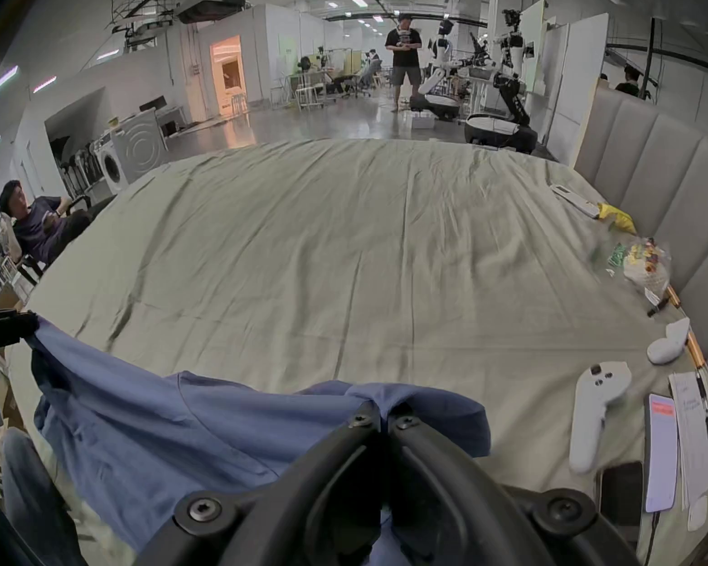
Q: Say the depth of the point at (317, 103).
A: 426.4 centimeters
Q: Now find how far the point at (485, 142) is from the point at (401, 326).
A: 249.6 centimeters
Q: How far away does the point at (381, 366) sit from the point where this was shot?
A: 25.3 centimeters
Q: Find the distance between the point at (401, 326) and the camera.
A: 28.4 centimeters
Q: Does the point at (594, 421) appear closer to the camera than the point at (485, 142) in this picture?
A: yes
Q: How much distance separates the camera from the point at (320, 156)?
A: 69.3 centimeters
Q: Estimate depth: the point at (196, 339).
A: 29.1 centimeters
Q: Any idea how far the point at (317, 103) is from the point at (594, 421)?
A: 559.2 centimeters
